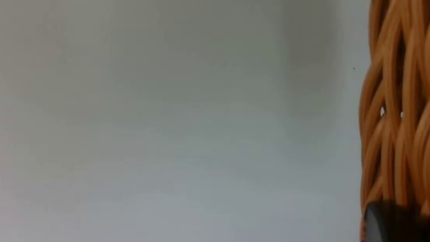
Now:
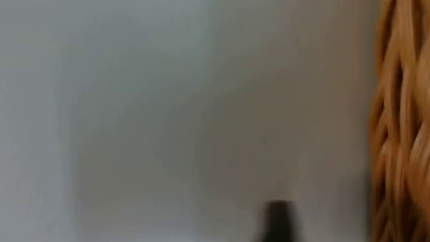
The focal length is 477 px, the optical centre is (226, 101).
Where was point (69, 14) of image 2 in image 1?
out of view
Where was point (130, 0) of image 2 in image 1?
out of view
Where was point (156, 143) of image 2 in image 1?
out of view
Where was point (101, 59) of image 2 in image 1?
out of view
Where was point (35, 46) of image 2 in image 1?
out of view
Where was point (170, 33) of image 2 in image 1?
out of view
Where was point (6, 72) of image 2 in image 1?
out of view
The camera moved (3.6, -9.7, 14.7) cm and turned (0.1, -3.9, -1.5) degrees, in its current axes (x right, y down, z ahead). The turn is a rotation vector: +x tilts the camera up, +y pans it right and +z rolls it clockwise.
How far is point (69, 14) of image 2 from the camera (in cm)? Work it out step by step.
In image 1: out of view, so can't triangulate
Depth ~ 10.7 cm
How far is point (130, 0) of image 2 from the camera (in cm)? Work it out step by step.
In image 1: out of view, so can't triangulate
Depth ~ 11.1 cm
